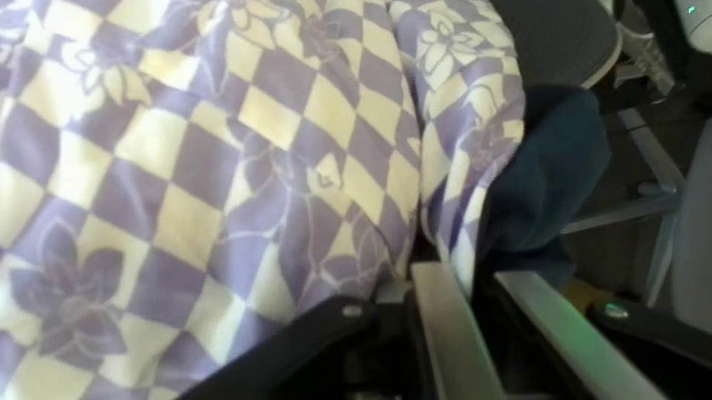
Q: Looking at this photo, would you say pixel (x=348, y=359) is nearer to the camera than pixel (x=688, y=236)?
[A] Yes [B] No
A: A
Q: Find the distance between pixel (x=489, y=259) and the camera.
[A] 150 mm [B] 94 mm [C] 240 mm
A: A
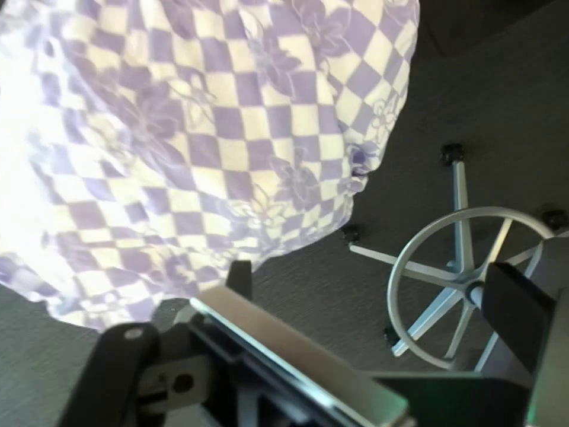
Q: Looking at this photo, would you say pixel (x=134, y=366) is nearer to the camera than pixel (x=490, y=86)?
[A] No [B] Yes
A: B
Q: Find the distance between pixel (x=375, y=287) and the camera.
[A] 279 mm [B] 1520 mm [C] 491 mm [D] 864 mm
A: B
